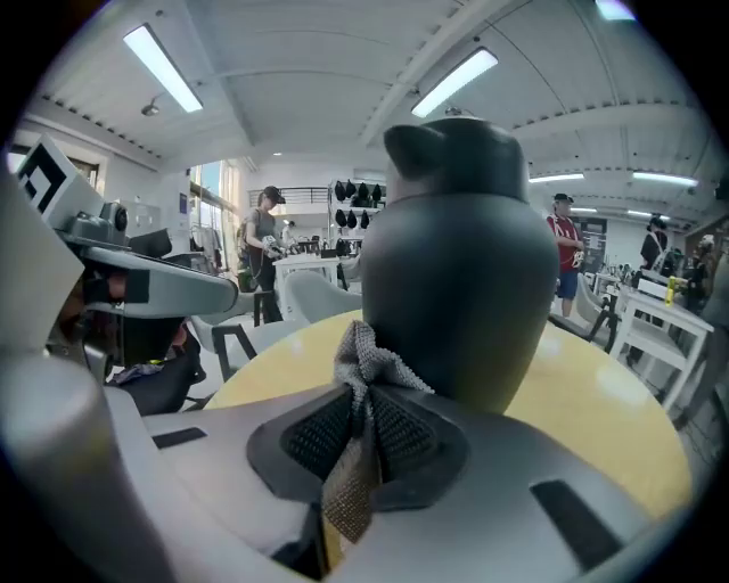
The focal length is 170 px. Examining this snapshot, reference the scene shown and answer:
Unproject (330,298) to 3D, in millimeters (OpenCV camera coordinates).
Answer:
(-152, 11, 781)

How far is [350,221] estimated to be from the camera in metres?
2.386

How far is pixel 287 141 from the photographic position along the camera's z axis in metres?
2.183

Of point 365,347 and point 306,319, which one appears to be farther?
point 306,319

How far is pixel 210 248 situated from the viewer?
3.427m

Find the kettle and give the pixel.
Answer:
(463, 286)

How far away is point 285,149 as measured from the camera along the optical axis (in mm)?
2250

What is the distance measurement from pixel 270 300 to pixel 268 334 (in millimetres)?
226

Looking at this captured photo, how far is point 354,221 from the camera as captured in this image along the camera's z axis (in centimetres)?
240.1

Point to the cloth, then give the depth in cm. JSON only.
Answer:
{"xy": [362, 361], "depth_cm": 9.6}

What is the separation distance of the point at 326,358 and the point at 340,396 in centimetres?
16.7

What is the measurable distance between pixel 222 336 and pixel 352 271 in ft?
4.931

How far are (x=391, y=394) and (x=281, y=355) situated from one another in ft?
0.689

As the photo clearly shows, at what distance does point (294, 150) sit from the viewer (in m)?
2.315

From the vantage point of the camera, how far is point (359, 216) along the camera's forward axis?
2.447 meters

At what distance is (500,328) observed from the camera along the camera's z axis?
0.248ft

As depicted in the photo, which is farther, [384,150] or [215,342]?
[384,150]

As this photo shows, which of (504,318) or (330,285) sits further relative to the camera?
(330,285)

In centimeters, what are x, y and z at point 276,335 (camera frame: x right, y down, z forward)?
(-47.3, 20.9, 86.1)
